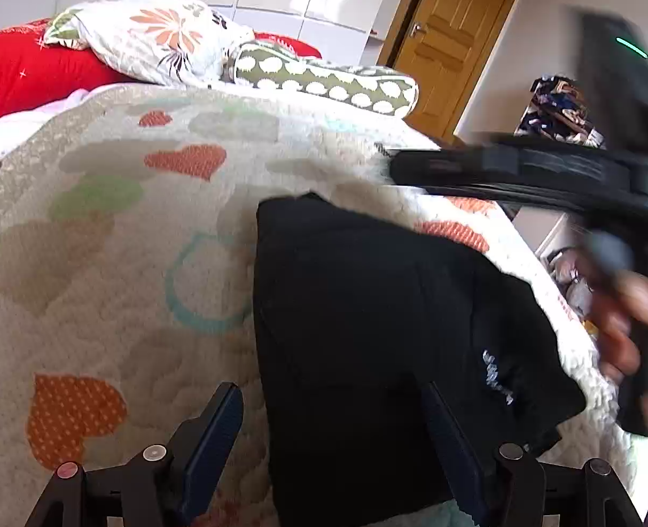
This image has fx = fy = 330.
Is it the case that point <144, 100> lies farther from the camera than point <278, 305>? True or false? true
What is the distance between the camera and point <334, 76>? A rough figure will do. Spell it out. six hundred six millimetres
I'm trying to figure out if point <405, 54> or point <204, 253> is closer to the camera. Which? point <204, 253>
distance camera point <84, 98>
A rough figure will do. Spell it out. four hundred thirty-four millimetres
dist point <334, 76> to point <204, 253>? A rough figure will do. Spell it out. five hundred sixty millimetres
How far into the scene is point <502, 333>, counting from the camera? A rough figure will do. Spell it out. one hundred seventy-two millimetres
